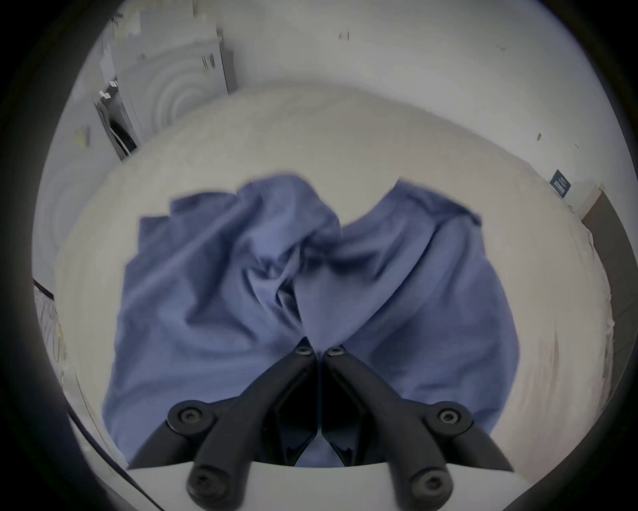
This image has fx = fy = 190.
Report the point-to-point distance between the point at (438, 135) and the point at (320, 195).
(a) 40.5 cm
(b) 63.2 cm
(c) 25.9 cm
(a) 40.5 cm
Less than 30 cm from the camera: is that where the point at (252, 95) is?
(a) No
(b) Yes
(a) No
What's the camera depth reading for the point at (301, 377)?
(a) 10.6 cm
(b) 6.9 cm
(b) 6.9 cm
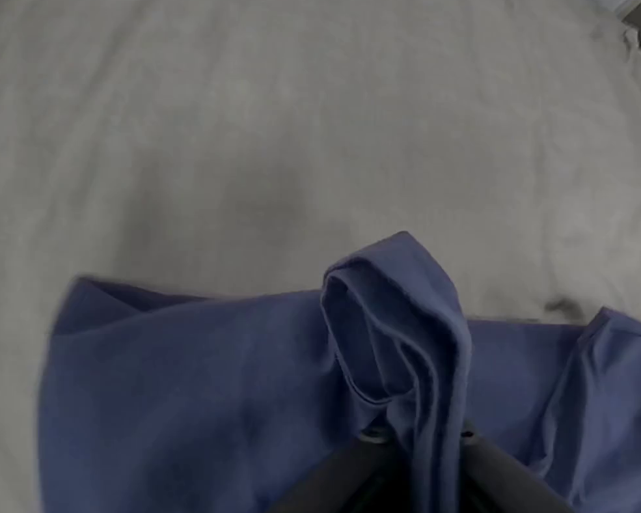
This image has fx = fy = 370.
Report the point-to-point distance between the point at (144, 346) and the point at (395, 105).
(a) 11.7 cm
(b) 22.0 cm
(b) 22.0 cm
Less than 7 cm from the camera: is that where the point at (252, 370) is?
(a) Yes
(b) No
(b) No
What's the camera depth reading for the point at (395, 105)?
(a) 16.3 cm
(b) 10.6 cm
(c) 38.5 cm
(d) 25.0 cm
(d) 25.0 cm
